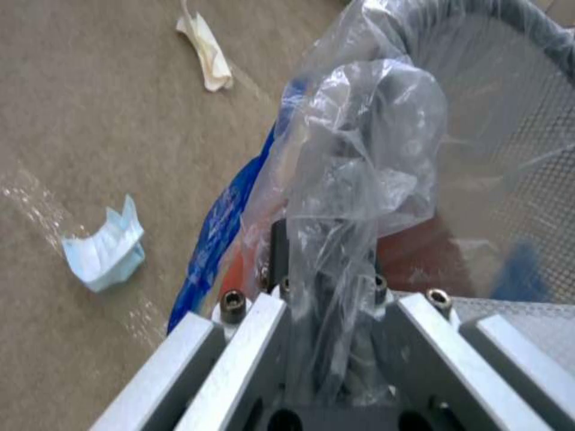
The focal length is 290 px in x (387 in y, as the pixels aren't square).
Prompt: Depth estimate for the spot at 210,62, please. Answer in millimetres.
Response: Looks like 735 mm.

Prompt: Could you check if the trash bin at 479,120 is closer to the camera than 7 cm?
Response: nope

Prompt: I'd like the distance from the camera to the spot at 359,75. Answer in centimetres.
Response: About 10.3 cm.

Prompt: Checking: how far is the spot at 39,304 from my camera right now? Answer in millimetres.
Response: 360 mm.

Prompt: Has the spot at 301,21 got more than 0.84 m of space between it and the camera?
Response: yep

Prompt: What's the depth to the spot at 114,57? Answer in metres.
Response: Its depth is about 0.638 m.

